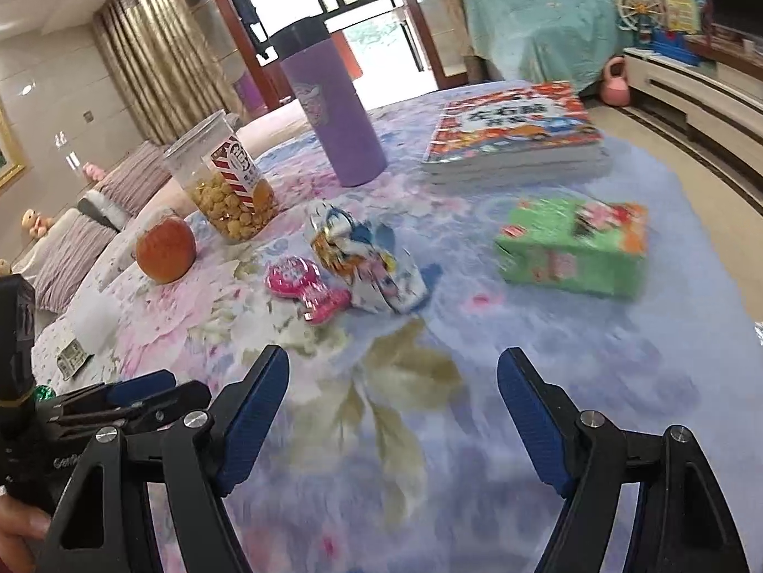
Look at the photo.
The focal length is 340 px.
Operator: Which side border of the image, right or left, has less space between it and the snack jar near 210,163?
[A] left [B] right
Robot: A
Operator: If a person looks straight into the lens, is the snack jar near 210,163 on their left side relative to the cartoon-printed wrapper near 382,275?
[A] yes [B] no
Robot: B
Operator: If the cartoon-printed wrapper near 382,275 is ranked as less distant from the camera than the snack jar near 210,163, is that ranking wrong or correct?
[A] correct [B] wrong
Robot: A
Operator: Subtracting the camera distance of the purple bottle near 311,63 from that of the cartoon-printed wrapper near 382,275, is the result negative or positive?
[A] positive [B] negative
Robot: B
